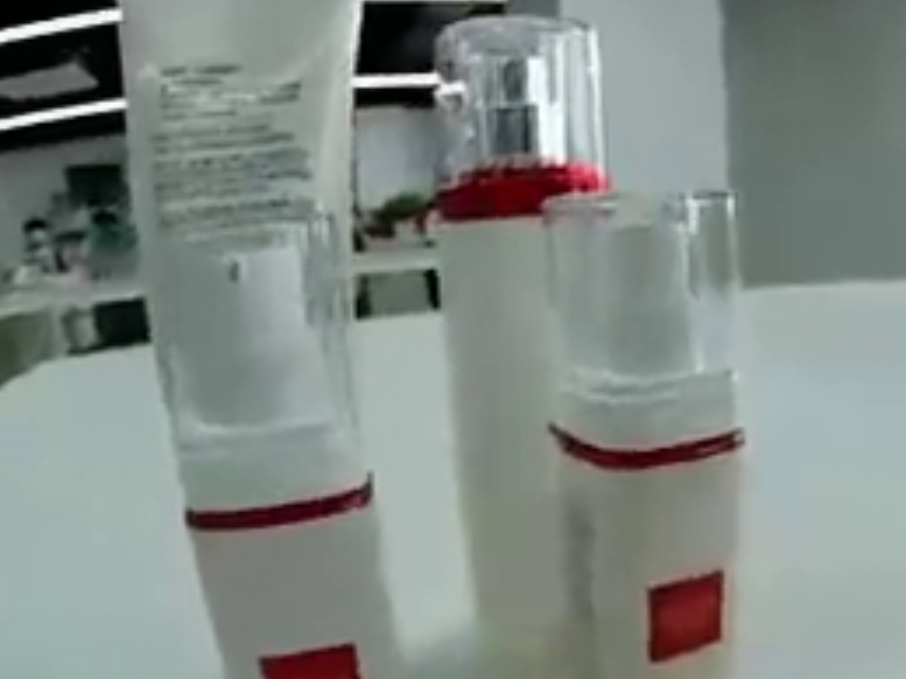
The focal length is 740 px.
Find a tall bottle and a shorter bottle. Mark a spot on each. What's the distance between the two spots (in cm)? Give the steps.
Tall bottle: pixel (519, 78), depth ≈ 16.9 cm
Shorter bottle: pixel (645, 278), depth ≈ 11.4 cm
Gap in the image plane ≈ 6.1 cm
Depth gap = 16.9 − 11.4 = 5.5 cm
Distance = √(gap in the image plane² + depth gap²) = √(6.1² + 5.5²) = 8.2 cm
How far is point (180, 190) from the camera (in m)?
0.145
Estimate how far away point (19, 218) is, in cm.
376.7
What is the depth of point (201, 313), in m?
0.093
